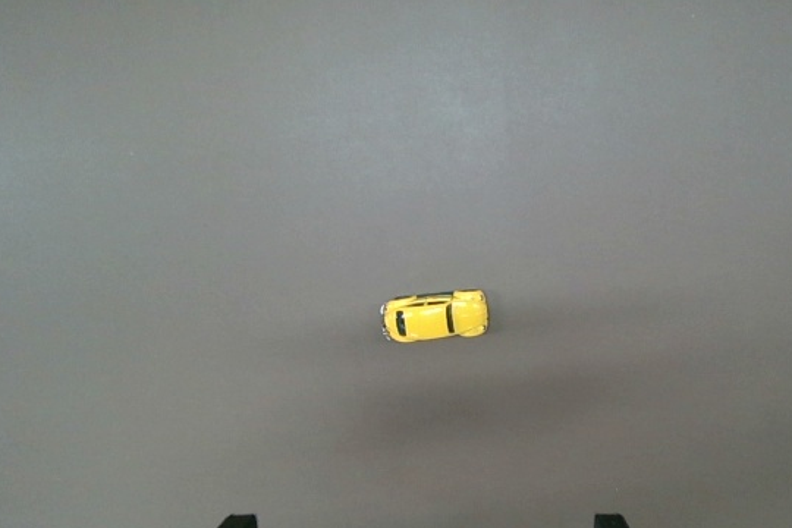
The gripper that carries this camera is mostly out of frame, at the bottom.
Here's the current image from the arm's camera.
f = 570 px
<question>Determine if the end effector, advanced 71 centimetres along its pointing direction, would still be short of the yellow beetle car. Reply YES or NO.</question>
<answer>NO</answer>
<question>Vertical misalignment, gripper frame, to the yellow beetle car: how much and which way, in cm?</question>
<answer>In the end effector frame, the vertical misalignment between the approach axis and the yellow beetle car is 1.8 centimetres up.</answer>
